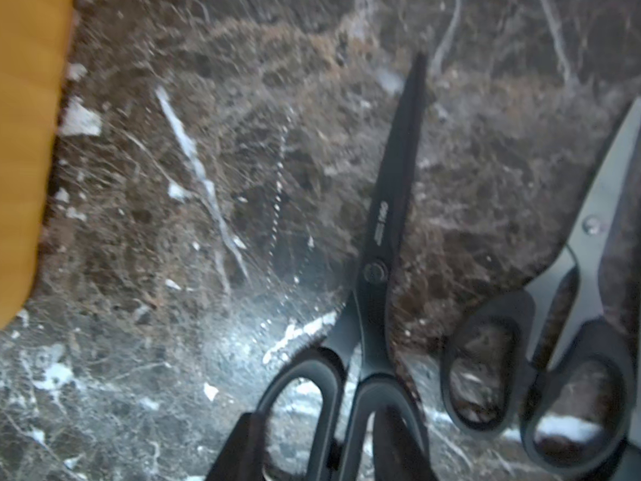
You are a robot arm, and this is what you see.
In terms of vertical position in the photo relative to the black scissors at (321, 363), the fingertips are further down.
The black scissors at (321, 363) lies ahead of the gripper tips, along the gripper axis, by 4.5 centimeters.
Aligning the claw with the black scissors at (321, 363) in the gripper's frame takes 0.3 centimeters to the right and 2.4 centimeters down.
